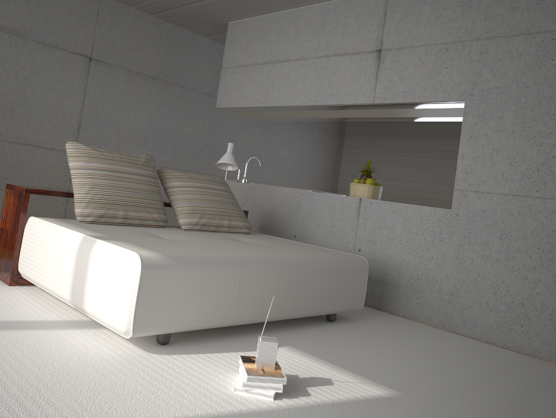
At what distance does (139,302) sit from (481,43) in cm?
352

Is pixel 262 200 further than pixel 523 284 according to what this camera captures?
Yes

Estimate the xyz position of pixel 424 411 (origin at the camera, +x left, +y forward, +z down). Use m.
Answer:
(-0.70, 2.50, 0.96)

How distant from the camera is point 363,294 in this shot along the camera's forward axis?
4.15 metres

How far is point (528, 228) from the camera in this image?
12.9 ft

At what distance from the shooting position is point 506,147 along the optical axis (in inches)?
161

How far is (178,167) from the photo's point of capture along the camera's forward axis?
747cm

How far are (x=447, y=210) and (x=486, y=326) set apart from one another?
98 centimetres

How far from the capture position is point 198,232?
430 centimetres

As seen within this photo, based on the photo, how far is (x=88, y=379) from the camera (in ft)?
7.54

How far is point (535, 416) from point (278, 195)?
360cm

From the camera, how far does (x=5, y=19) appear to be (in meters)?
5.54

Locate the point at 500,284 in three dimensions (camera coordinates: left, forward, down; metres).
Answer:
(-1.76, 4.05, 0.59)

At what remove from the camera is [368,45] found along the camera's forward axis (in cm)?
507

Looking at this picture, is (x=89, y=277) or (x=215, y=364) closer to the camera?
(x=215, y=364)

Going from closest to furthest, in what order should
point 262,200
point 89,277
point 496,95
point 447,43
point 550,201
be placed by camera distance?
1. point 89,277
2. point 550,201
3. point 496,95
4. point 447,43
5. point 262,200

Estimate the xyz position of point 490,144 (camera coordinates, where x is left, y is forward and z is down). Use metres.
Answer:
(-1.77, 4.16, -0.53)

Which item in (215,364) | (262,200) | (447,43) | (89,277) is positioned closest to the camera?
(215,364)

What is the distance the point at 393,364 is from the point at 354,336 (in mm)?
555

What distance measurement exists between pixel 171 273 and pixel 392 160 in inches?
289

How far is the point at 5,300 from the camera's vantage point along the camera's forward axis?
3.34 metres

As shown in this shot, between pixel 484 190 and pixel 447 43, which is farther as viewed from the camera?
pixel 447 43

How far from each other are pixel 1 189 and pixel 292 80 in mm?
3570
